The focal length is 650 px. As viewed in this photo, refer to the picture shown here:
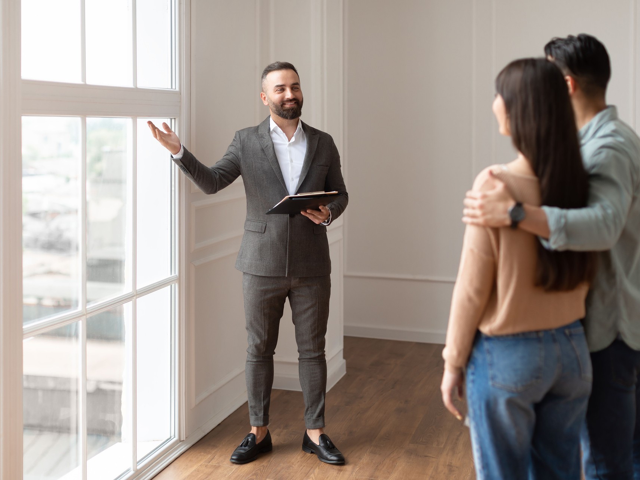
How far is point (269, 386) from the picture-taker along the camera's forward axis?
115 inches

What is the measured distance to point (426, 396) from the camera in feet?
12.0

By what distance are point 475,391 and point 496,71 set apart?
11.4ft

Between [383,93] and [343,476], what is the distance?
293cm

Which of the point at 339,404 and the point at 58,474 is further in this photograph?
the point at 339,404

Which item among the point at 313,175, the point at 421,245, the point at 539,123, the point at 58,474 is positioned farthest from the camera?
the point at 421,245

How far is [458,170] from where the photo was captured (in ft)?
15.2

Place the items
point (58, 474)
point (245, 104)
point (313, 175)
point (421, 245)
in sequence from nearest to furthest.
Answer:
point (58, 474)
point (313, 175)
point (245, 104)
point (421, 245)

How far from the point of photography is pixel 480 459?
148 cm

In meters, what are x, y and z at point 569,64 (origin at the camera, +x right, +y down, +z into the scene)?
(0.60, -0.42, 1.55)

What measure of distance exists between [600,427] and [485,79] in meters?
3.29

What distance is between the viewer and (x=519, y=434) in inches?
56.4

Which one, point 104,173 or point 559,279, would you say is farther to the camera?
point 104,173

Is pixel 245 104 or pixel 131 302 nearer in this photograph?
pixel 131 302

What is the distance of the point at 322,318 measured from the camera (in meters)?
2.88

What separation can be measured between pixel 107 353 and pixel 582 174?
69.8 inches

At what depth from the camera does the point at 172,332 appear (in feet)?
9.41

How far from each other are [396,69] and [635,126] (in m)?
1.67

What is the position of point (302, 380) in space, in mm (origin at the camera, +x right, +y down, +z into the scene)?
(-81, 635, 2927)

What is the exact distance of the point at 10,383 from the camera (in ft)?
6.27

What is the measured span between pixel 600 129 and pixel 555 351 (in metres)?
0.55

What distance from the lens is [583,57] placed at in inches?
60.4

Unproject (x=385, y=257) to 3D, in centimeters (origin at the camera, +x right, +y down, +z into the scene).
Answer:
(50, 14, 489)
